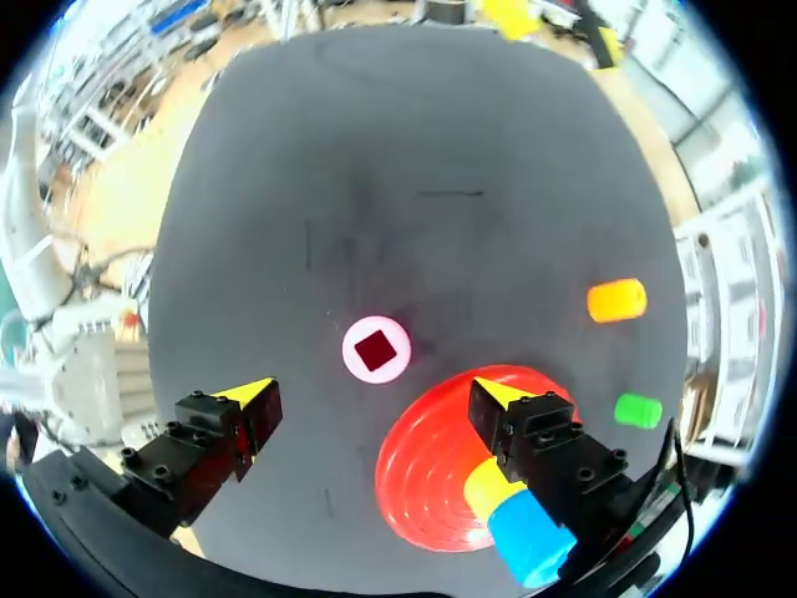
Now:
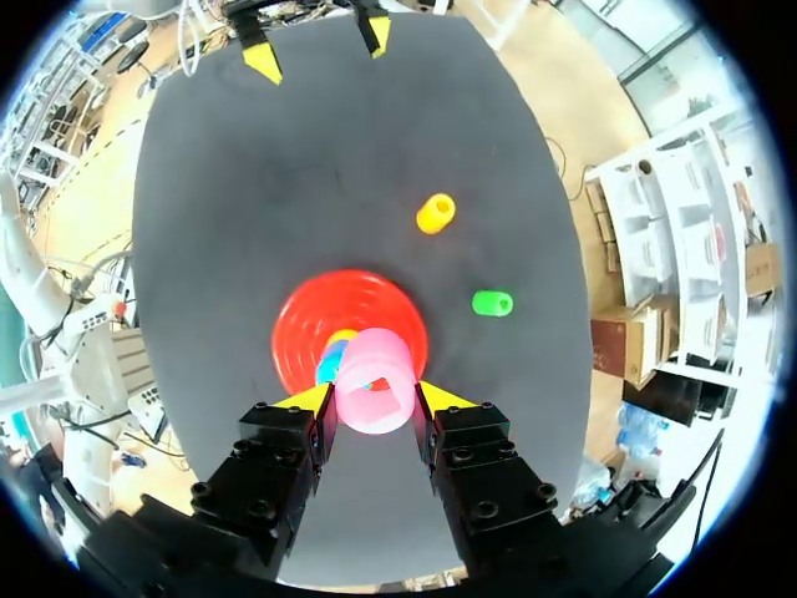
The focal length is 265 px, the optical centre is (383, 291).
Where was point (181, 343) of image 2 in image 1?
hidden
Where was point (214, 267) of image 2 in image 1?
[286, 316]
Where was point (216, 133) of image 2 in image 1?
[315, 110]
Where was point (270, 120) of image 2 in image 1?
[406, 112]
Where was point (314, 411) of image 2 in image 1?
on the gripper
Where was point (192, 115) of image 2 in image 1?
[280, 82]
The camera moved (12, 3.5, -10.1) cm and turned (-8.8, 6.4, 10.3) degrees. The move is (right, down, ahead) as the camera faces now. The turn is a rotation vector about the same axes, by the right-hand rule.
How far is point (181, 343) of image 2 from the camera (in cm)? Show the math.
In image 1: hidden, so can't triangulate
Depth ≈ 27.8 cm
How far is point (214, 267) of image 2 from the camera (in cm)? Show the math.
In image 1: (286, 316)
Lens distortion: too large to triangulate
Depth ≈ 27.9 cm
